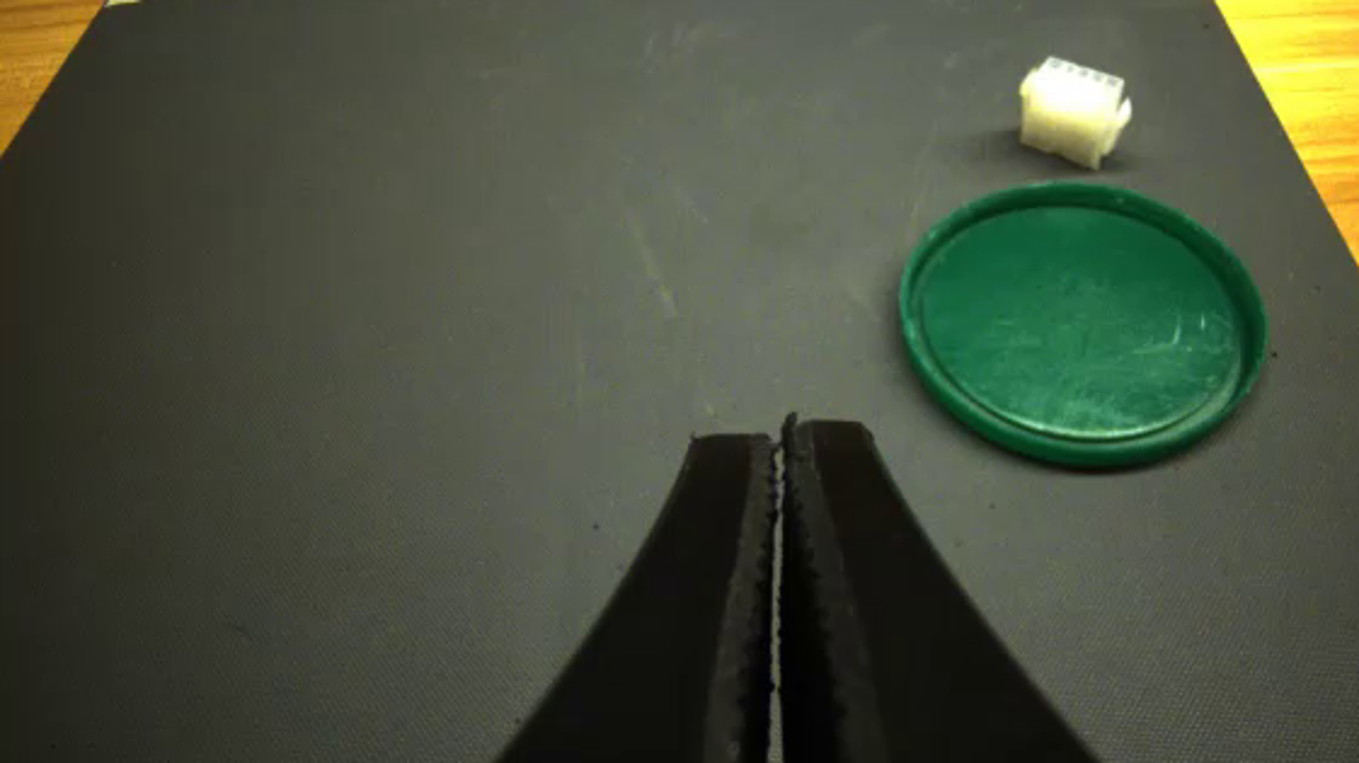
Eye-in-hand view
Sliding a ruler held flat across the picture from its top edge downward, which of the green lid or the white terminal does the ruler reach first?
the white terminal
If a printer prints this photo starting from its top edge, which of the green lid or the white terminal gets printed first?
the white terminal
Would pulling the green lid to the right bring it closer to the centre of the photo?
no
